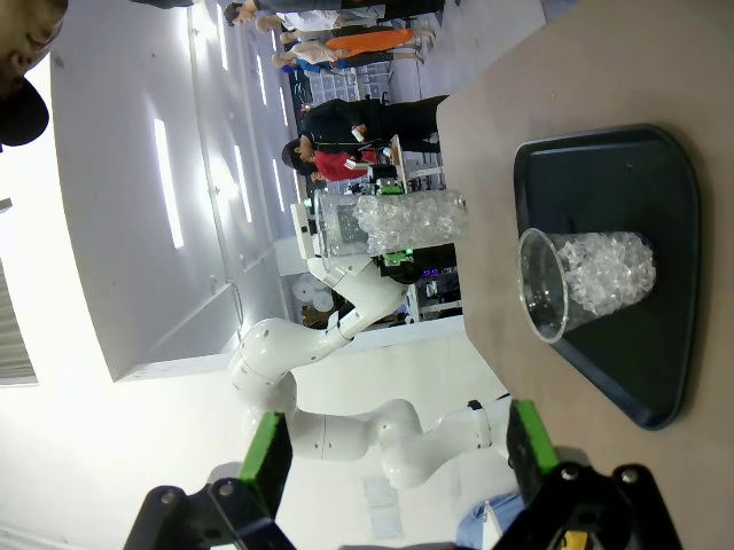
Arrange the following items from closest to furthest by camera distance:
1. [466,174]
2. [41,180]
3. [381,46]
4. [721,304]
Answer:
1. [721,304]
2. [466,174]
3. [41,180]
4. [381,46]

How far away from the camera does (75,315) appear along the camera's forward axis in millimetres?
1884

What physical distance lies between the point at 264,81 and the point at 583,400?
723.2cm

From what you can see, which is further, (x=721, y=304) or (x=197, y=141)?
(x=197, y=141)

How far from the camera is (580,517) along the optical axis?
8.2cm

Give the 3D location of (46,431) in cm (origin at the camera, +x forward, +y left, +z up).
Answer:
(205.0, 217.4, -96.5)

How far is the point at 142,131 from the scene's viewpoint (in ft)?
8.751

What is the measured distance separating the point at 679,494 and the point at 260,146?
648.4 cm

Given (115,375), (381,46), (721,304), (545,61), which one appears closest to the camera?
(721,304)

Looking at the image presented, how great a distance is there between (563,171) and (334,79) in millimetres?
6955

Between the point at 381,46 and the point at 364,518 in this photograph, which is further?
the point at 381,46

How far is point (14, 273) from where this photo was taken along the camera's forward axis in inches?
70.88

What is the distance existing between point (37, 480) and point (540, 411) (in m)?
3.416

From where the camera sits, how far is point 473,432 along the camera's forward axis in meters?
0.876

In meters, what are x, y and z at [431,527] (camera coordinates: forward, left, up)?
(2.226, -0.395, -1.479)

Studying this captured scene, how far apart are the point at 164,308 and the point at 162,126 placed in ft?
5.088

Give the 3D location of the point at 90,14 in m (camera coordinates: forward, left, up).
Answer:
(1.814, 1.835, 1.813)

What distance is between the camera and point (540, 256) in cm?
32.8

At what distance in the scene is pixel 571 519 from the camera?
8.2 cm

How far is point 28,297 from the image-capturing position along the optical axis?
1.843m

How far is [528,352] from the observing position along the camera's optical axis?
0.630m

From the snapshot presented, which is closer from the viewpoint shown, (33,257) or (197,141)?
(33,257)

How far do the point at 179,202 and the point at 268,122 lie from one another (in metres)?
3.790
